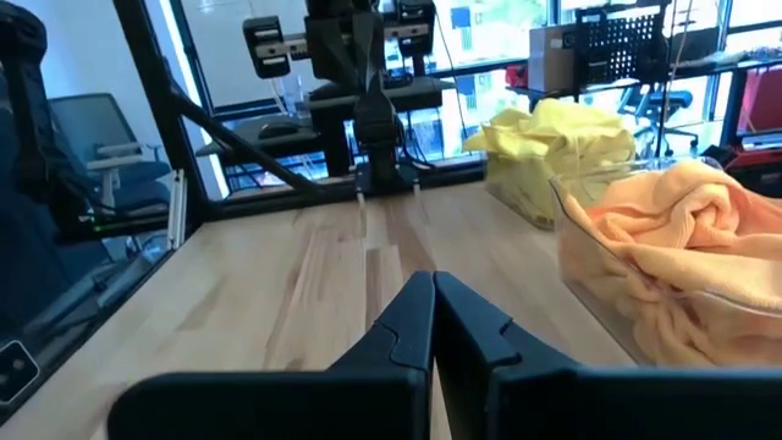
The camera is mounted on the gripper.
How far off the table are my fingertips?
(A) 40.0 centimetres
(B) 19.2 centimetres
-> B
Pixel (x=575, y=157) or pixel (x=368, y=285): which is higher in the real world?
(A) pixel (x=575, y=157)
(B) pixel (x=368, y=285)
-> A
